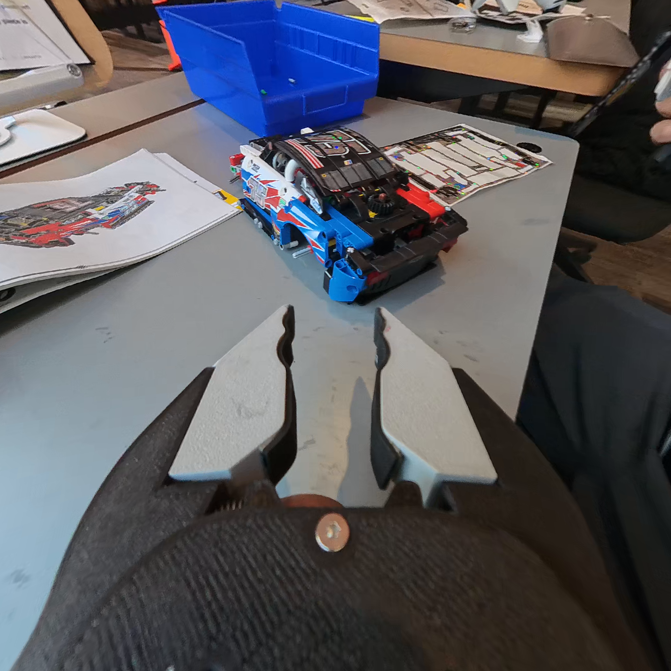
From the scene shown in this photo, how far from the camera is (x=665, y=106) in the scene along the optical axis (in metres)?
0.27

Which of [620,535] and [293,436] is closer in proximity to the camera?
[293,436]

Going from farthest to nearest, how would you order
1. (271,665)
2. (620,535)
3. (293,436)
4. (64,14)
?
(64,14) > (620,535) > (293,436) > (271,665)

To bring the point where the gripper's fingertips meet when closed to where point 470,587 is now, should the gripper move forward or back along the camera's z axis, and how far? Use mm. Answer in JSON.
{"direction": "back", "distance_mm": 109}

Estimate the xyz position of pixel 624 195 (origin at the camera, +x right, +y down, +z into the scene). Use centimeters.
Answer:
(78.4, -38.1, 76.4)

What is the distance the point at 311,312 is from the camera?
224 millimetres

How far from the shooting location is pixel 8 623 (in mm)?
121

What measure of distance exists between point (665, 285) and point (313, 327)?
1.77m

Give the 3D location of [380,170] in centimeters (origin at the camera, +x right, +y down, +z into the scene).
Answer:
(3.7, -13.5, 23.1)

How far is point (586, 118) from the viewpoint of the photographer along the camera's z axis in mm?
445

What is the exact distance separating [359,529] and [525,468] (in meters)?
0.04

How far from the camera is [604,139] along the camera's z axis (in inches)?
30.74

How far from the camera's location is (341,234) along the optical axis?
0.20 metres

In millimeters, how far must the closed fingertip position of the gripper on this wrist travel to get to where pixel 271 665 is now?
129

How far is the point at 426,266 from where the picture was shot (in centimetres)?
25.7

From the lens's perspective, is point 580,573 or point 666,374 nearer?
point 580,573

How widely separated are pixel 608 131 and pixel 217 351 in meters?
1.16

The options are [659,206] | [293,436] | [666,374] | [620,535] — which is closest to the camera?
[293,436]

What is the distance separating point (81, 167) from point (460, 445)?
50.0 centimetres

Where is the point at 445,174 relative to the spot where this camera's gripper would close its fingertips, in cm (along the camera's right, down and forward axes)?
(13.9, -18.7, 20.2)

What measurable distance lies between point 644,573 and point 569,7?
3.231ft

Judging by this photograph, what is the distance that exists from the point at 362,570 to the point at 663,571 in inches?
11.15

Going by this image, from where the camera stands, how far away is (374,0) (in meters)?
0.50

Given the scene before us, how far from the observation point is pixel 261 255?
0.26 metres

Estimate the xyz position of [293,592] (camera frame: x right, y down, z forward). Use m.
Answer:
(-0.006, 0.039, 0.043)

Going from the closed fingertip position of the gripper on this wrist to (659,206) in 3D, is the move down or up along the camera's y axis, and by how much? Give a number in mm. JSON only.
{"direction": "up", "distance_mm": 323}

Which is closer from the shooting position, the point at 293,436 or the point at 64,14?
the point at 293,436
